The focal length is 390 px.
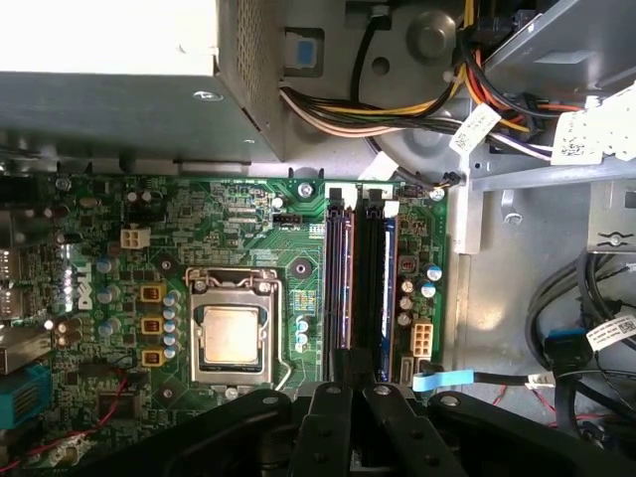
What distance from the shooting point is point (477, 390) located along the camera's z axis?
0.799 ft

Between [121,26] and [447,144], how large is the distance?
0.625ft

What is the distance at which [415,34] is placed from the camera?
21.8 centimetres

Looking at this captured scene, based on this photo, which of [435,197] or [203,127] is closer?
[203,127]

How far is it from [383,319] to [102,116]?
0.502ft

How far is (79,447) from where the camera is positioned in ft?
0.75

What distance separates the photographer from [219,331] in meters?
0.22

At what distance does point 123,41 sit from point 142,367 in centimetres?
19.9

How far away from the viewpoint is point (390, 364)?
0.21 meters

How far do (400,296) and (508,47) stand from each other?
12.4cm

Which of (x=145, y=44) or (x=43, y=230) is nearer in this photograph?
(x=145, y=44)

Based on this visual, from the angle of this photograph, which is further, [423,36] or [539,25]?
[423,36]

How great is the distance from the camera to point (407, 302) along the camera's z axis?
21.0 cm

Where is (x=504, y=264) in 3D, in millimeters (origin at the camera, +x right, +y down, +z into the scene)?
(113, 13, 238)

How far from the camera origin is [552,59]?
157 mm

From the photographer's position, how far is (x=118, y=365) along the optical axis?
0.735 feet

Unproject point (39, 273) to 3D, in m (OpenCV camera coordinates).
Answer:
(-0.157, 0.017, 0.219)

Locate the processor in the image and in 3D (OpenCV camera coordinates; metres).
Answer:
[231, 333], at (-0.048, 0.050, 0.217)
